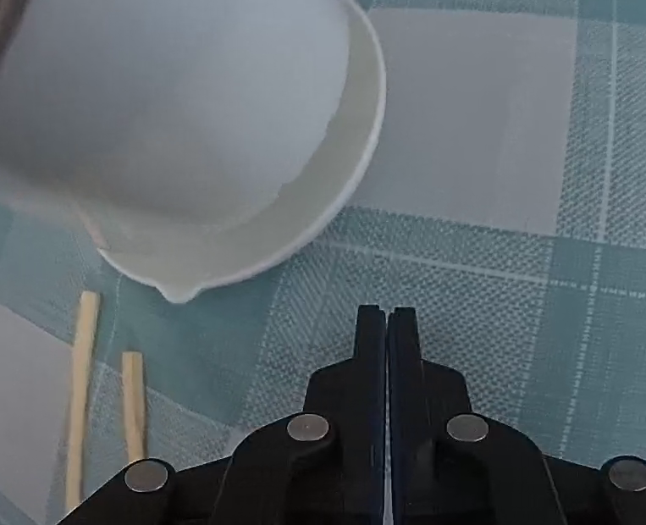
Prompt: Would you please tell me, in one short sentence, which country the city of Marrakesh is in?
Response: Marrakesh is in Morocco.

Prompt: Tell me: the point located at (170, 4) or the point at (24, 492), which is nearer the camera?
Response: the point located at (170, 4)

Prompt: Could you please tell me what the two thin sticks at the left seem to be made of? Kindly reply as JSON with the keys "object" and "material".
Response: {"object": "thin sticks", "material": "wood"}

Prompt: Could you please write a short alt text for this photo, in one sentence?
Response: A black gripper hovers over a checked tablecloth with a white container and two thin wooden sticks.

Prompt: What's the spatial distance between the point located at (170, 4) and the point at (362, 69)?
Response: 6.9cm

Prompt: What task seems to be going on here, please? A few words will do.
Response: Possibly picking up items from a table

